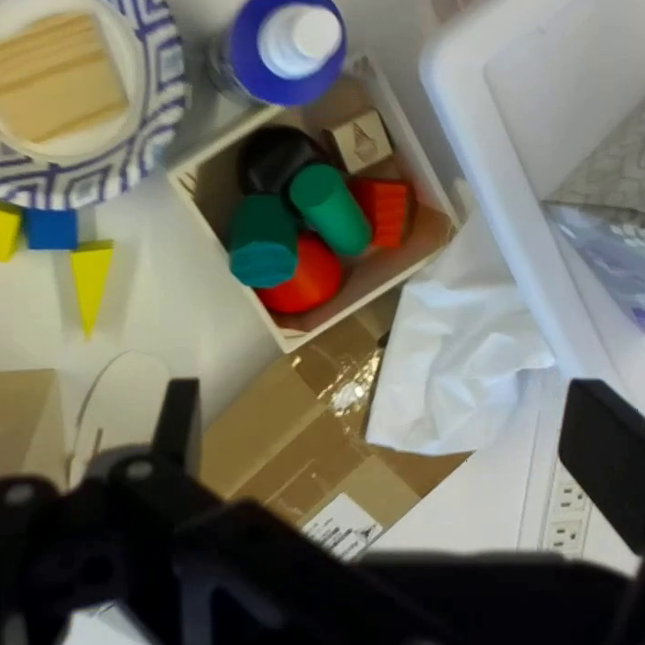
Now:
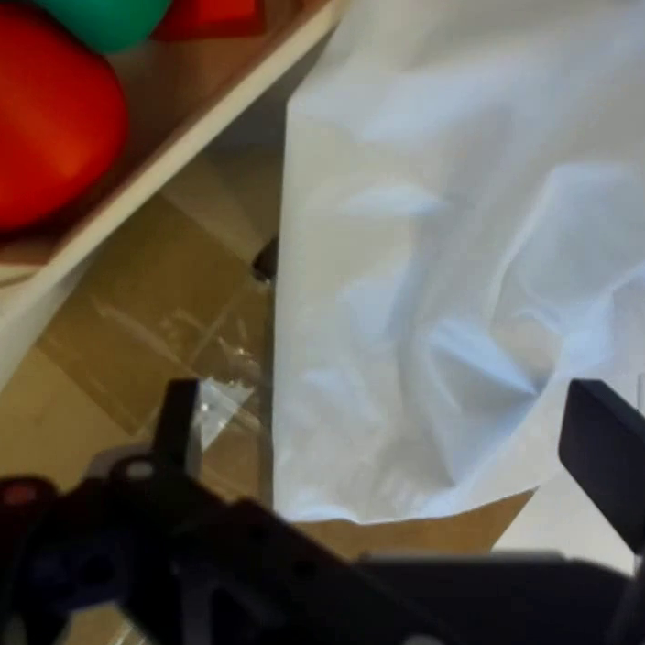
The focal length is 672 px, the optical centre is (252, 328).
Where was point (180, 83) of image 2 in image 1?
[359, 263]
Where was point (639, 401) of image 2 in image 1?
[538, 424]
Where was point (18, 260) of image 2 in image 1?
[297, 328]
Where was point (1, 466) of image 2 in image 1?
[261, 401]
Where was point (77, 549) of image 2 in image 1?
on the gripper
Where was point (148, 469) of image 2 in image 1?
on the gripper
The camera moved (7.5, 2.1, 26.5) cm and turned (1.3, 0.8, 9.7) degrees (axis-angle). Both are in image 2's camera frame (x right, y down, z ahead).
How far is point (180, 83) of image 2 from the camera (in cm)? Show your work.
In image 1: (359, 263)
Lens distortion: small
With the camera's turn undone = (359, 263) rotated by (-1.3, -0.8, -9.7) degrees = (338, 262)
Parallax in y = 262 - 83 = 179 px
Pixels from centre = 262 - 328 = -66 px
Depth = (focal length · move down - pixels from centre · move ahead) / parallax = (672 · 2.1 - (-66) · 26.5) / 179 = (1411.2 - (-1749)) / 179 = 3160.2 / 179 = 17.7 cm
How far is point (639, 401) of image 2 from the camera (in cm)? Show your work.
In image 1: (538, 424)
Lens distortion: small
With the camera's turn undone = (538, 424) rotated by (-1.3, -0.8, -9.7) degrees = (541, 390)
Parallax in x = 541 - 639 = -98 px
Pixels from centre = 541 - 252 = 289 px
Depth = (focal length · move right - pixels from centre · move ahead) / parallax = (672 · 7.5 - 289 · 26.5) / (-98) = (5040 - 7658.5) / (-98) = -2618.5 / (-98) = 26.7 cm
